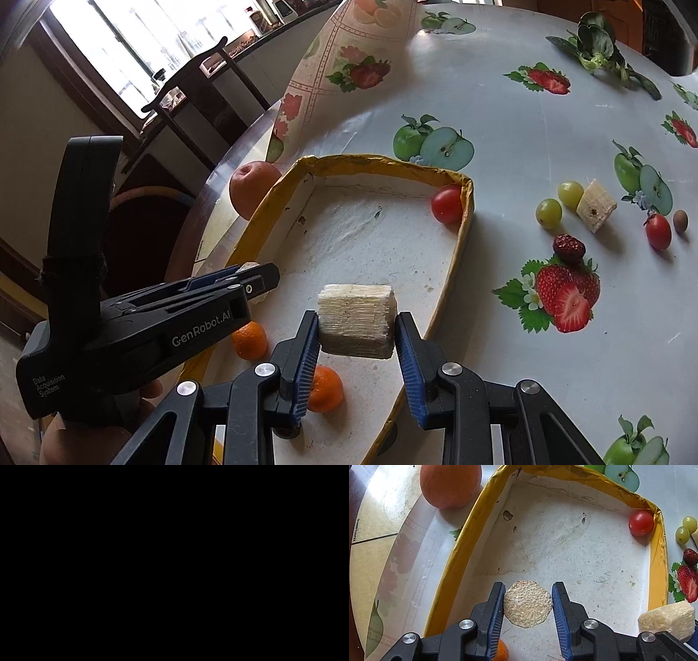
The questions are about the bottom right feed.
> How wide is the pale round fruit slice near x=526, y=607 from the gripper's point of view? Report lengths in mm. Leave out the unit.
29
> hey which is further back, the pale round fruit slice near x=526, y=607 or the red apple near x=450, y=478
red apple
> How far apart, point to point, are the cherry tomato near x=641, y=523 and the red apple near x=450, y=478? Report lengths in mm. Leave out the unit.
205
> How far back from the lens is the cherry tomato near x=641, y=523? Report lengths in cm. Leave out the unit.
19.1
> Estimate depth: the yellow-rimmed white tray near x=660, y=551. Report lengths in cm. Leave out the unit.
17.3
